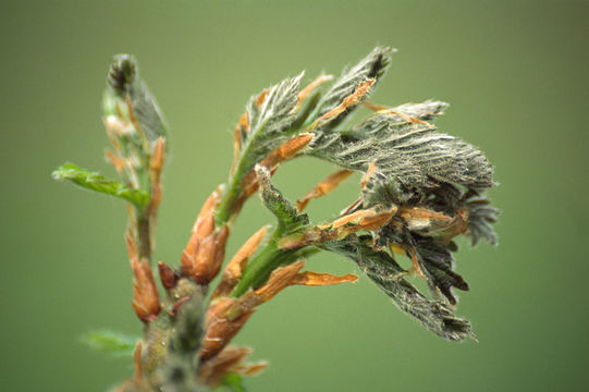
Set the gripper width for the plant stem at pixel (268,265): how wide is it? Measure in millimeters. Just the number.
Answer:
3
